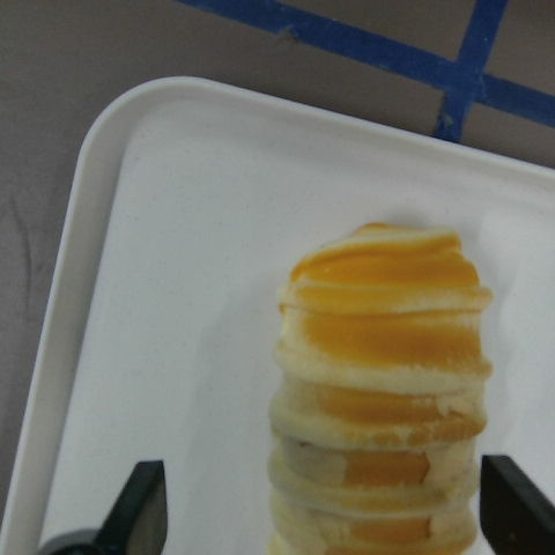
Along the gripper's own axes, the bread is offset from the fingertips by 16 mm to the right, 27 mm up and 9 mm back.
